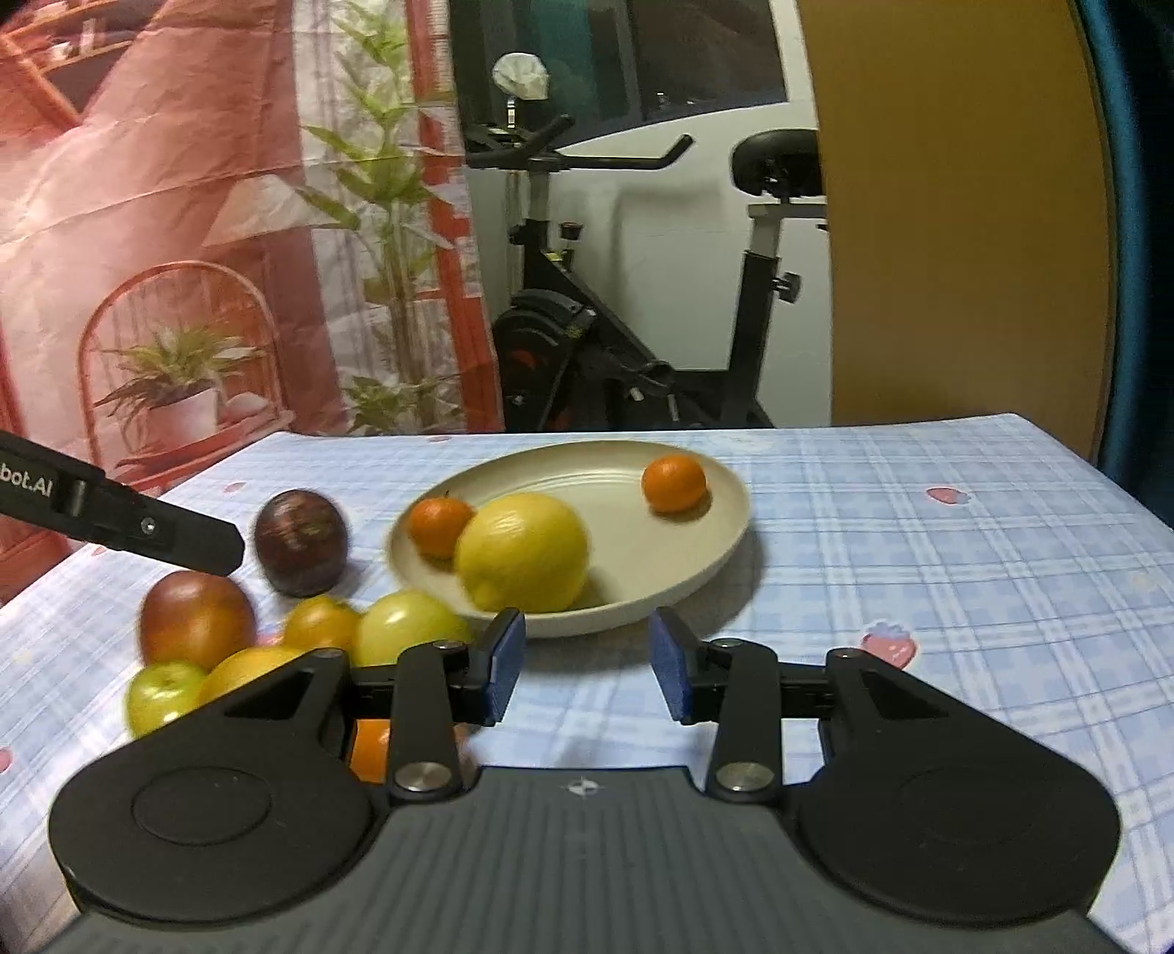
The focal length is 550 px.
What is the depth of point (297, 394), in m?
0.977
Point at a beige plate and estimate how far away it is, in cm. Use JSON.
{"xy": [650, 561], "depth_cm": 28.1}
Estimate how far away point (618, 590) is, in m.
0.260
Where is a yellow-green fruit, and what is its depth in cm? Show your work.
Pixel: (523, 555)
Endpoints: (456, 552), (588, 552)
Size in the image = 588 - 456 = 132 px
Real size ~ 5.6 cm
Distance from the camera = focal length * real size / size in the image = 550 * 5.6 / 132 = 23.3 cm
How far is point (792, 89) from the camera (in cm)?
91.5
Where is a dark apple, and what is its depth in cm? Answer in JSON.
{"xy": [299, 531], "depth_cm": 26.8}
